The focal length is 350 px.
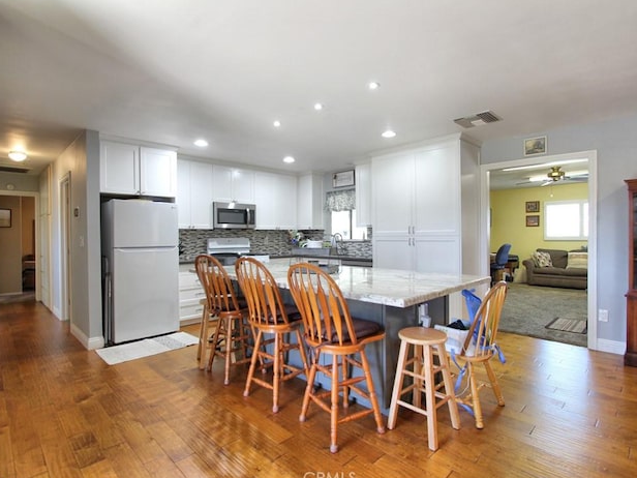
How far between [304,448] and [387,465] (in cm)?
45

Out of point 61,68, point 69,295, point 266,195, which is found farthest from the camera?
point 266,195

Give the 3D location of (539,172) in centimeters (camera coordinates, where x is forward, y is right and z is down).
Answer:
(685, 439, -133)

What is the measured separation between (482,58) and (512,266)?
25.3 ft

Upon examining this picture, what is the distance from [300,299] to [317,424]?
31.3 inches

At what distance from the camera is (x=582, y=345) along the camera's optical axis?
368 cm

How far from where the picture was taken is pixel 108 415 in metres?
2.31

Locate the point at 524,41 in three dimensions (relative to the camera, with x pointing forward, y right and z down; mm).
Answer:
(2036, 1219, -1164)

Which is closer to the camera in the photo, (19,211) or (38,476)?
(38,476)

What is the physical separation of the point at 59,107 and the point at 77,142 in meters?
1.14

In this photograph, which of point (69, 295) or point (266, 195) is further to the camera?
point (266, 195)

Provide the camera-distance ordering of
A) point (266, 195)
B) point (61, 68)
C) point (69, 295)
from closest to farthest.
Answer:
point (61, 68) → point (69, 295) → point (266, 195)

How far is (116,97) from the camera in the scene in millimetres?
2860

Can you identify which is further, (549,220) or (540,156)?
(549,220)

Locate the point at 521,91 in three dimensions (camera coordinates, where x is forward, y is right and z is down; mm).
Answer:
(2733, 1611, -1169)

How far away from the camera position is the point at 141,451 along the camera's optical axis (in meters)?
1.90

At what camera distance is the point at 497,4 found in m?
1.71

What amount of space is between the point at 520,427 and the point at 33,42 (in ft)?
12.1

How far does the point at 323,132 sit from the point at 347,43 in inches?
70.7

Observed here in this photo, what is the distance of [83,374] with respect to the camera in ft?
9.94

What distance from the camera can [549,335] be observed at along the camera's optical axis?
4.04 m

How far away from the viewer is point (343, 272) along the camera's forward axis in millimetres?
2953

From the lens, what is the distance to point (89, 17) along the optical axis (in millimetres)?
1802
